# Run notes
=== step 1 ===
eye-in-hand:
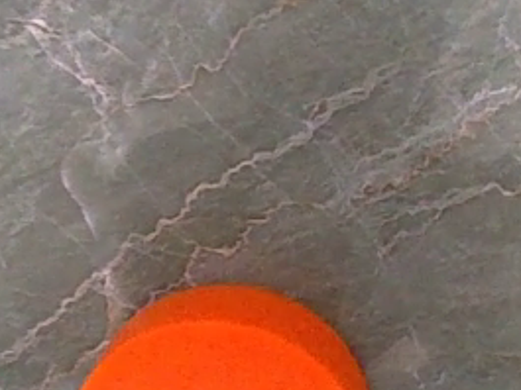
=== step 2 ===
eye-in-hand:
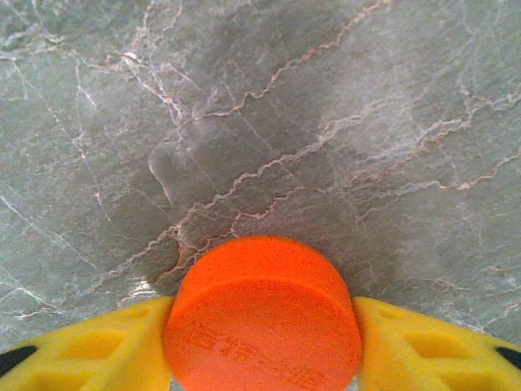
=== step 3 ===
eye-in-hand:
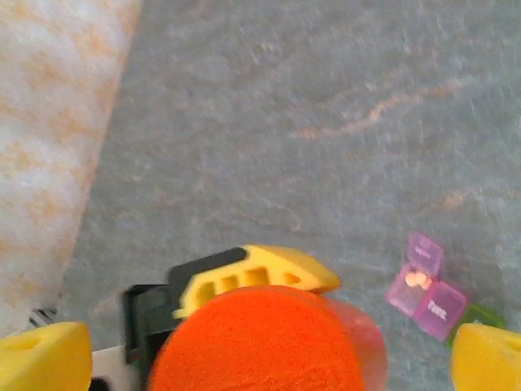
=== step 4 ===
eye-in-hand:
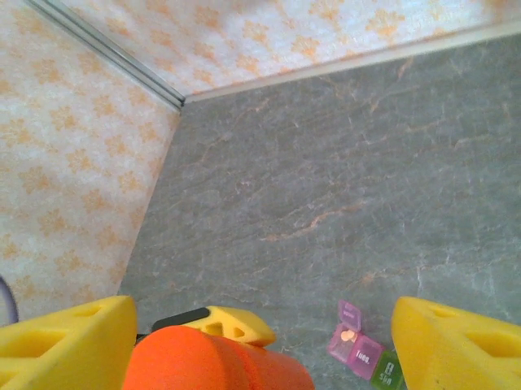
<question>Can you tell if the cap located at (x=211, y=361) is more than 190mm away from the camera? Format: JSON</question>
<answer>{"value": false}</answer>
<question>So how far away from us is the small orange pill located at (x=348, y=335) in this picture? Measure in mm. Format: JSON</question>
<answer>{"value_mm": 383}</answer>
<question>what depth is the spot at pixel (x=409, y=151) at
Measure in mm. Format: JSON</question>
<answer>{"value_mm": 433}</answer>
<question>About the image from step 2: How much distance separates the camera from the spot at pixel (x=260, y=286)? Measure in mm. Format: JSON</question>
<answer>{"value_mm": 70}</answer>
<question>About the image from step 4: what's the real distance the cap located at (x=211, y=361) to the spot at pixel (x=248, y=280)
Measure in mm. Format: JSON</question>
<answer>{"value_mm": 415}</answer>
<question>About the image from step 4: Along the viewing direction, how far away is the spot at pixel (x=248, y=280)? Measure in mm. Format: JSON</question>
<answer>{"value_mm": 510}</answer>
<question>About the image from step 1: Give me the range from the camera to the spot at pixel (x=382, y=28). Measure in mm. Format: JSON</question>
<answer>{"value_mm": 123}</answer>
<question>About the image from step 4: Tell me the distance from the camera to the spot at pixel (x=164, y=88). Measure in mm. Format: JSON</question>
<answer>{"value_mm": 834}</answer>
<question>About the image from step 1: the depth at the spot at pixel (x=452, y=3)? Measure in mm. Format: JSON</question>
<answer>{"value_mm": 121}</answer>
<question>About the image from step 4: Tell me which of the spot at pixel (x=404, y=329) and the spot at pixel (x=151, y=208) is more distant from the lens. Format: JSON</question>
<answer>{"value": "spot at pixel (x=151, y=208)"}</answer>
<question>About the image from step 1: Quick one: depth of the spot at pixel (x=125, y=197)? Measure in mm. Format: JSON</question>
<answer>{"value_mm": 133}</answer>
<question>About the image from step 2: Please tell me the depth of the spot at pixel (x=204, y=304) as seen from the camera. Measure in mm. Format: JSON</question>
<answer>{"value_mm": 72}</answer>
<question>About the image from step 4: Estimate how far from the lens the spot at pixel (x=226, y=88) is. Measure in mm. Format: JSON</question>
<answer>{"value_mm": 760}</answer>
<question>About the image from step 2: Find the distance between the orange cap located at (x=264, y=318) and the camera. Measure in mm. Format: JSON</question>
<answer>{"value_mm": 73}</answer>
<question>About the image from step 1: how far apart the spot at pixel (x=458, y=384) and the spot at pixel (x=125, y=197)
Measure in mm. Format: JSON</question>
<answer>{"value_mm": 68}</answer>
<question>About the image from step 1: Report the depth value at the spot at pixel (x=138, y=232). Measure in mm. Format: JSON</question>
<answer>{"value_mm": 135}</answer>
